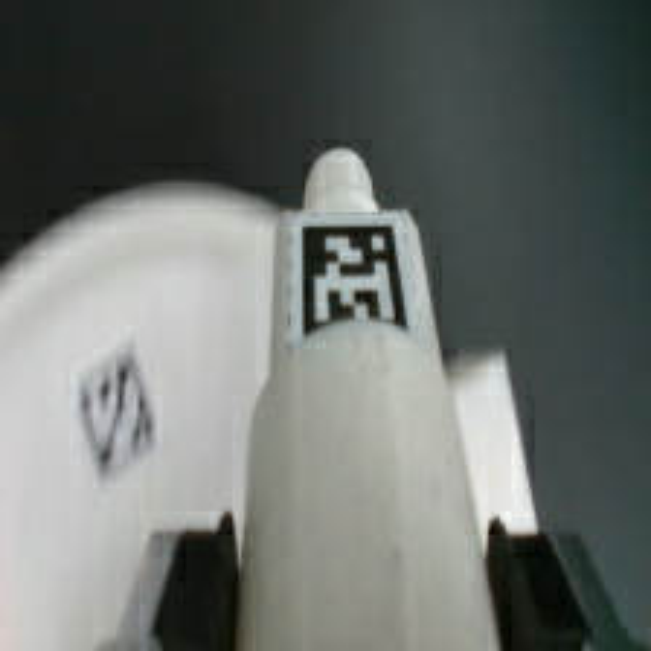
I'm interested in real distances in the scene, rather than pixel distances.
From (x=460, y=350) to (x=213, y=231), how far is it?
10.2cm

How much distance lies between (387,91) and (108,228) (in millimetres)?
111

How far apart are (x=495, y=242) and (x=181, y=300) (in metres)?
0.129

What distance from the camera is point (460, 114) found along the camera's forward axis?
0.645 feet

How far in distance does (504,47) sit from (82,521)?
0.650 feet

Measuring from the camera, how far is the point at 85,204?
165mm

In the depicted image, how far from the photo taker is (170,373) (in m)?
0.165

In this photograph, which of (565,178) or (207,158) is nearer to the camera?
(207,158)

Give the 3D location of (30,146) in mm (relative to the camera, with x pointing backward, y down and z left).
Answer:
(-162, -34, 106)

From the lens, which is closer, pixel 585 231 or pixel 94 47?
pixel 94 47

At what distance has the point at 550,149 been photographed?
0.205 m

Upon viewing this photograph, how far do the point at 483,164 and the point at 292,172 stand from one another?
0.083 m

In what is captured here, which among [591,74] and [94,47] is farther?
[591,74]

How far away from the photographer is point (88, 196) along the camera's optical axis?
0.542ft

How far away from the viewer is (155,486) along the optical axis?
16.3cm

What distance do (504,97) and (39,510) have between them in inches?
7.94

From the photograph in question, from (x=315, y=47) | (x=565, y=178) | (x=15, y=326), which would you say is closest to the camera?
(x=15, y=326)

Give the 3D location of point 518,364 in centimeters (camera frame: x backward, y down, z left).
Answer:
(-19.5, 1.1, -8.0)

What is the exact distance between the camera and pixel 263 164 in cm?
17.8

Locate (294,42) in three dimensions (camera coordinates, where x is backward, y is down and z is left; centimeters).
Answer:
(-18.4, -6.3, 1.4)

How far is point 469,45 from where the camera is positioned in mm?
199

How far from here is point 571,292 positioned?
0.203 metres

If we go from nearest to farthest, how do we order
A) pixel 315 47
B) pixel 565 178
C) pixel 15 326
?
pixel 15 326 < pixel 315 47 < pixel 565 178
